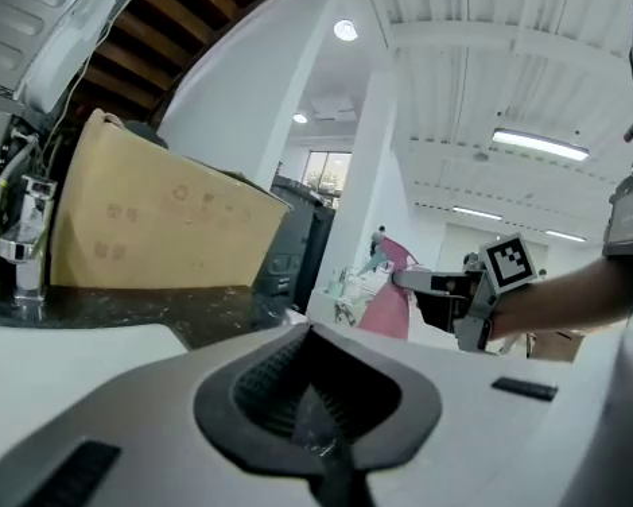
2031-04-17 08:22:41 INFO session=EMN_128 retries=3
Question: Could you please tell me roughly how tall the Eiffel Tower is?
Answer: The Eiffel Tower is about 330 metres tall.

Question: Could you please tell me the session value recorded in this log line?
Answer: The session value is EMN_128.

Question: What distance is the pink cloth located at (385,297) from the camera at? A rough figure will do.
Answer: 30 centimetres.

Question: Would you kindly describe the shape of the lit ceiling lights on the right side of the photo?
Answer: They are long, narrow rectangles.

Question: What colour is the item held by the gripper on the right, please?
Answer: Pink

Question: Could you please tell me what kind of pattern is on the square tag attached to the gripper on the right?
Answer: A black and white blocky pattern

